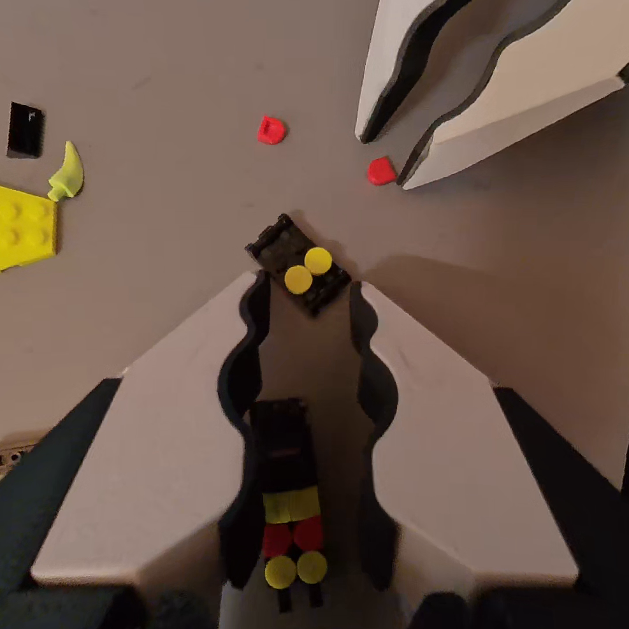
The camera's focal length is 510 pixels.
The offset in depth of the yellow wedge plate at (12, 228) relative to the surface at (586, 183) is -0.023 metres.
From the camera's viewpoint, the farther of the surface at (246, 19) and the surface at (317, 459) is the surface at (246, 19).
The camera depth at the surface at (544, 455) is 0.079 metres.
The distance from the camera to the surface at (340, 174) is 0.167 metres.
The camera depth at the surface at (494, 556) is 0.064 metres.
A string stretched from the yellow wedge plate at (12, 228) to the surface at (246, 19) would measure 0.102 metres.
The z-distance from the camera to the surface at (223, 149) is 0.166 metres.
